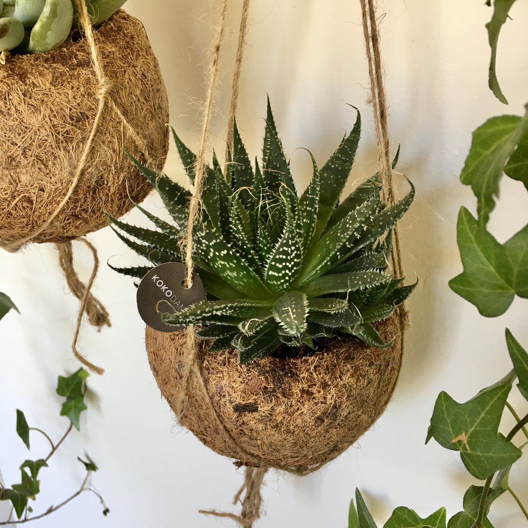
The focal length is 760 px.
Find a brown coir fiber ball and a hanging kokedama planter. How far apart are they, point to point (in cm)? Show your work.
Brown coir fiber ball: pixel (281, 397), depth ≈ 36.4 cm
Hanging kokedama planter: pixel (276, 305), depth ≈ 34.6 cm
Difference across the image ≈ 4.5 cm
Depth difference = 36.4 − 34.6 = 1.8 cm
Straight-line distance = √(difference across the image² + depth difference²) = √(4.5² + 1.8²) = 4.8 cm
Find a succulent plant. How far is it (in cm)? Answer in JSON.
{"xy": [277, 250], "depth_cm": 34.1}
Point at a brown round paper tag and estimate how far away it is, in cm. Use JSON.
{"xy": [167, 295], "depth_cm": 35.9}
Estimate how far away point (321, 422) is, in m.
0.368
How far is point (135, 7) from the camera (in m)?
0.508
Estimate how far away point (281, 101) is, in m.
0.483
